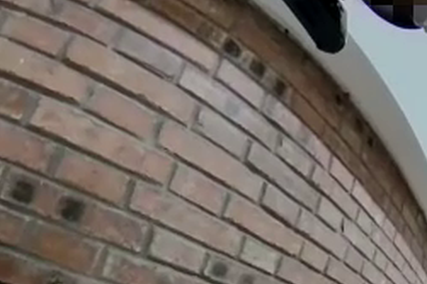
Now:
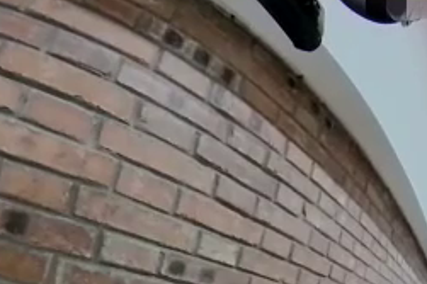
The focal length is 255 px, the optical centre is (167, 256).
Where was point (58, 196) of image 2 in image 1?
[115, 189]
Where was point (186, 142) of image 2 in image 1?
[238, 148]
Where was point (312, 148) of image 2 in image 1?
[354, 165]
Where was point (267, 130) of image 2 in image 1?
[314, 143]
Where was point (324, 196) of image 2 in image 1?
[362, 213]
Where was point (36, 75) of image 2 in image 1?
[102, 70]
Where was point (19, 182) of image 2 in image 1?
[79, 172]
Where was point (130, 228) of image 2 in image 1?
[179, 227]
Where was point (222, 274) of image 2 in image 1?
[260, 281]
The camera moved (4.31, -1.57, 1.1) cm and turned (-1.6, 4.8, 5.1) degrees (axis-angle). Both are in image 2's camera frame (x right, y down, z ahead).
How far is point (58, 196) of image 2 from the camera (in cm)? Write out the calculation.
Same point in image 1: (115, 189)
Lens distortion: too large to triangulate
Depth ≈ 37.2 cm
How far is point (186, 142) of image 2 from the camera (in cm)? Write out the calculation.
Same point in image 1: (238, 148)
Lens distortion: too large to triangulate
Depth ≈ 45.2 cm
